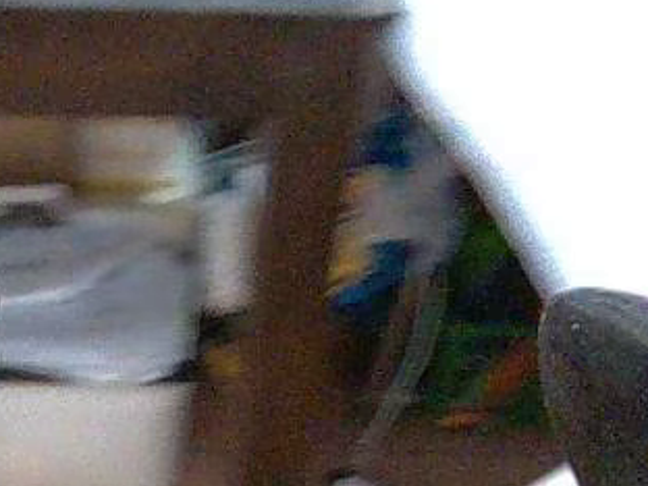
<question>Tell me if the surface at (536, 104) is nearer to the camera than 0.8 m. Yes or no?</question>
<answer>Yes</answer>
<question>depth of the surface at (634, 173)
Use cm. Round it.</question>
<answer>Estimated at 30 cm.</answer>
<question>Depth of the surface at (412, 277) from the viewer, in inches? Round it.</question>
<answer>37 in, roughly.</answer>
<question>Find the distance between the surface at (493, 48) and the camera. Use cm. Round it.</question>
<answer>I'd say 40 cm.</answer>
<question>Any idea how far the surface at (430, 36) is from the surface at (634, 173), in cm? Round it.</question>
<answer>Around 17 cm.</answer>
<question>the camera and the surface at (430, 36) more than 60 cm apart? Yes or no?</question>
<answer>No</answer>
